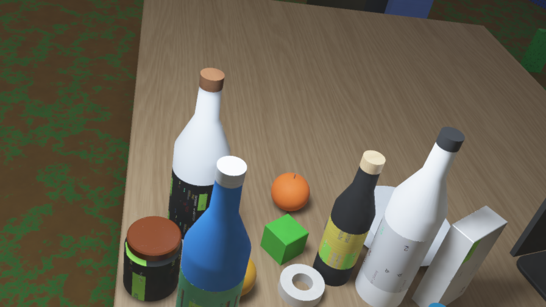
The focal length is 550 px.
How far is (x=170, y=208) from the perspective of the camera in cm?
79.1

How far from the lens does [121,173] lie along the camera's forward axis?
1.830 meters

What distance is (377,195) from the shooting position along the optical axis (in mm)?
1012

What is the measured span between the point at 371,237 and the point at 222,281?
1.290 ft

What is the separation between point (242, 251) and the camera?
23.48 inches

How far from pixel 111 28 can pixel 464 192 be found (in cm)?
200.9

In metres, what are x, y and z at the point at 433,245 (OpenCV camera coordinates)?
(0.274, 0.157, 0.937)

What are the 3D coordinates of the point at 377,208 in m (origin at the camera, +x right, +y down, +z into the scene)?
(0.189, 0.099, 0.995)

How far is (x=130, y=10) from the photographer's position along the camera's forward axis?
278.4cm

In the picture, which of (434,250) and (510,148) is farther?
(510,148)

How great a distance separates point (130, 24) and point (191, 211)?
2108 mm

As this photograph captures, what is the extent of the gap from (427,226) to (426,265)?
20.1 cm

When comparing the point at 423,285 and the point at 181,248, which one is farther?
the point at 423,285

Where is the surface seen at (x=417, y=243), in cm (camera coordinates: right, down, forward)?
(19.3, 12.0, 73.4)

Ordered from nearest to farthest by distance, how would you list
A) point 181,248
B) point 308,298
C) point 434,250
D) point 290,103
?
1. point 181,248
2. point 308,298
3. point 434,250
4. point 290,103

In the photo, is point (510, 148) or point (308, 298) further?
point (510, 148)

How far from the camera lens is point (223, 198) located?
0.553 metres

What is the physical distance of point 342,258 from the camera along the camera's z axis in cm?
80.0

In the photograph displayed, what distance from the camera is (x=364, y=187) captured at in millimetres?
735

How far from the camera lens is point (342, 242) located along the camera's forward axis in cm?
78.1

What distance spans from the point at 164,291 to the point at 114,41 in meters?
1.980

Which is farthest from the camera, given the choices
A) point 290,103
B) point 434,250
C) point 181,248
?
point 290,103

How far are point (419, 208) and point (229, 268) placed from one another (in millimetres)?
268
